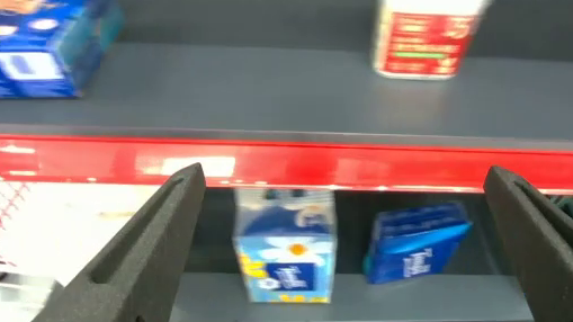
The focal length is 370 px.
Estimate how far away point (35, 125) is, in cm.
29.5
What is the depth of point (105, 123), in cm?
30.0
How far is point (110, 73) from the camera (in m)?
0.349
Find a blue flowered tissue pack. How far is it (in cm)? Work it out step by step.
Position in the image: (285, 246)
Endpoints: (235, 246), (336, 246)
Size in the image = 336 − 235 = 101 px
Real size ≈ 13.6 cm
Distance from the camera = focal length × real size ÷ size in the image = 370 × 13.6 ÷ 101 = 49.8 cm
